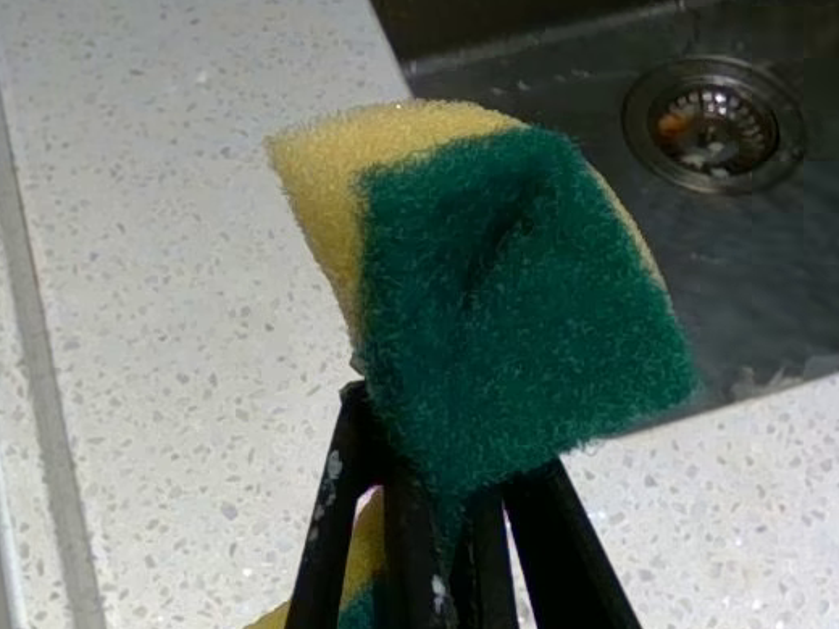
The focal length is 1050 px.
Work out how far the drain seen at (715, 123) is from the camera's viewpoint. 67.9 centimeters
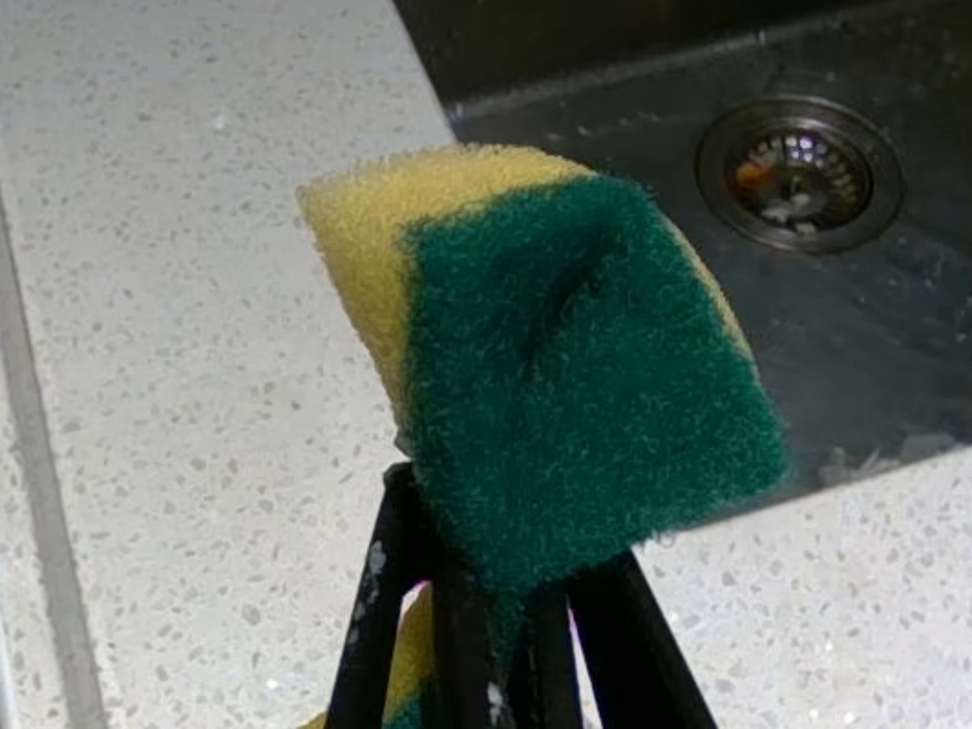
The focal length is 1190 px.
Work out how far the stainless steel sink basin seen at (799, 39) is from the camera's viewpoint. 71.6 centimeters
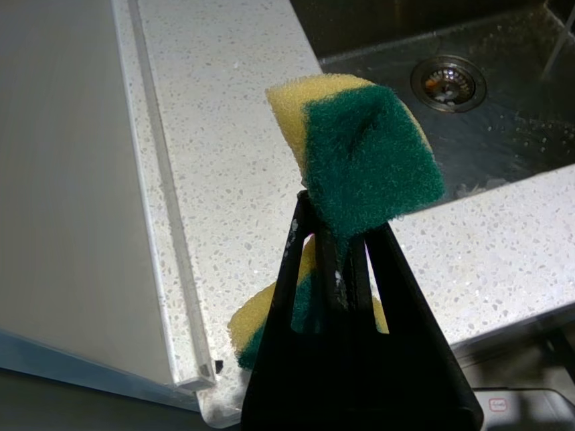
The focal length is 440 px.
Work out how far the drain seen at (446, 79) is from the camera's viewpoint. 68.3 centimeters
